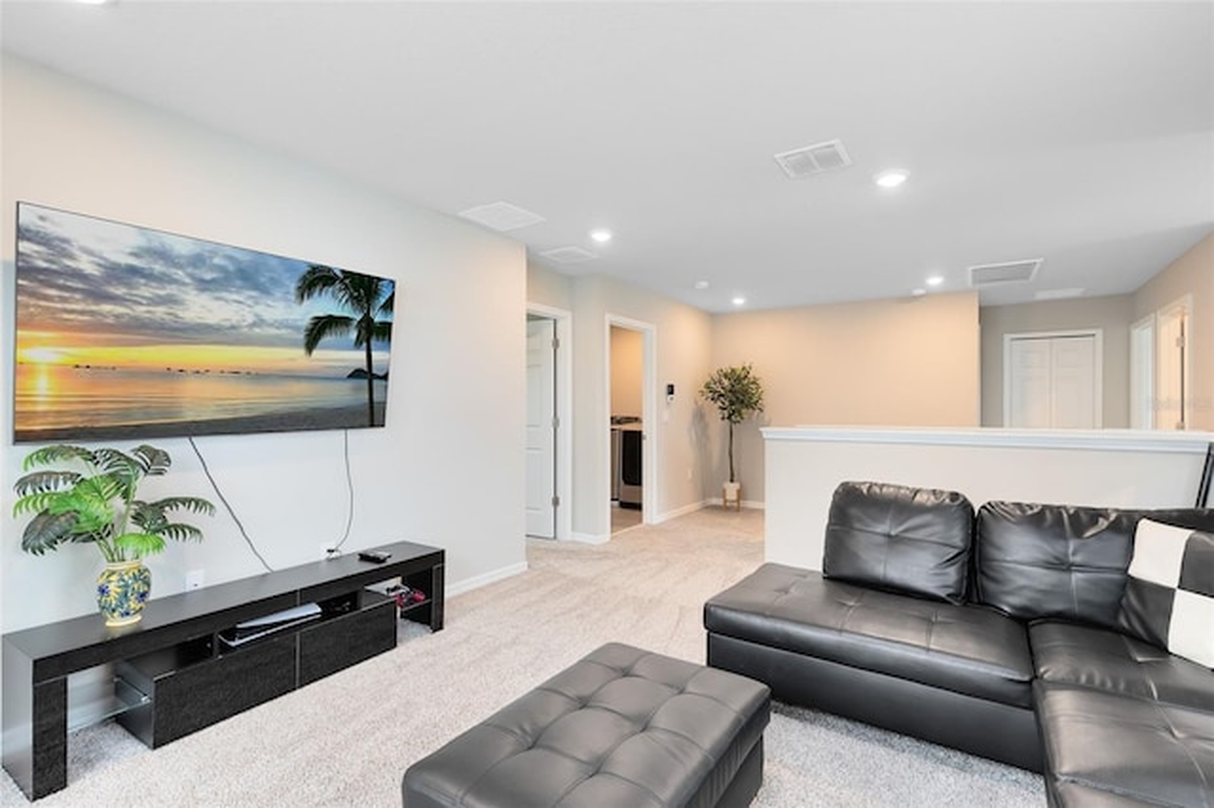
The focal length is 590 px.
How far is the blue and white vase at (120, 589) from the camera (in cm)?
215.2
